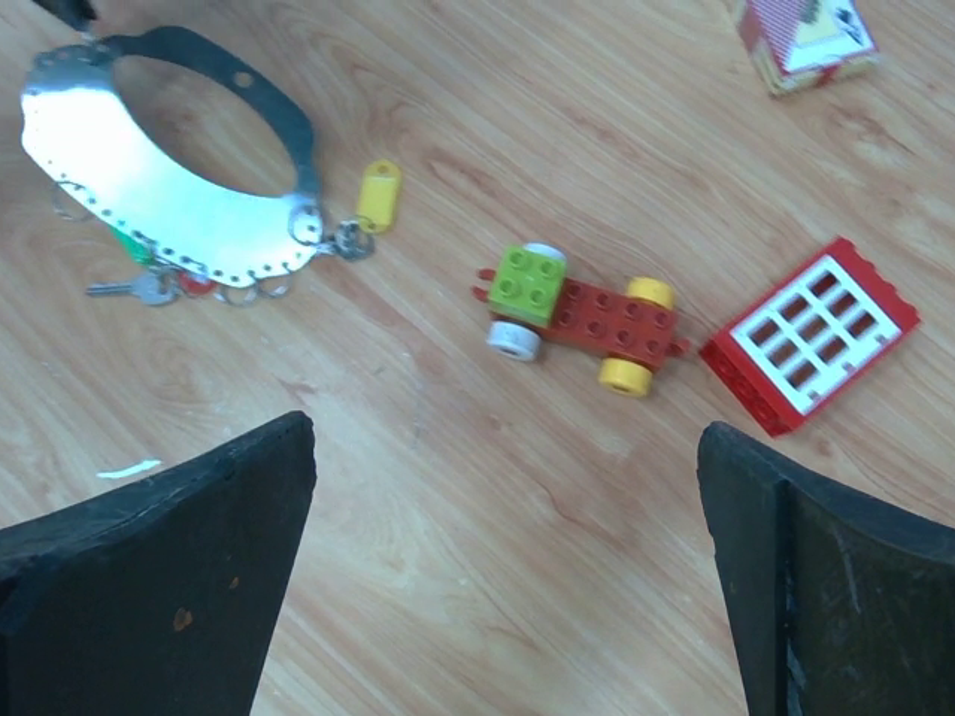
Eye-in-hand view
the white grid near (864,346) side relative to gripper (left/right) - Right
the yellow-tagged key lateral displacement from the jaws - 8.6 cm left
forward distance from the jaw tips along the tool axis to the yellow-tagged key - 24.7 cm
